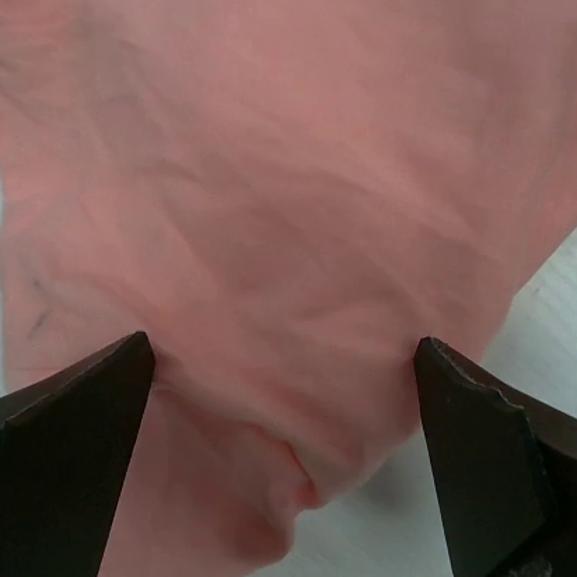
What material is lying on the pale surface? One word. Fabric
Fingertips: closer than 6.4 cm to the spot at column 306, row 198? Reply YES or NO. YES
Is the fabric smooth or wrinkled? Slightly wrinkled
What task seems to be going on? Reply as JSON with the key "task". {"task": "handling a piece of cloth"}
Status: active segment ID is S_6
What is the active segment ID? The active segment ID is S_6.
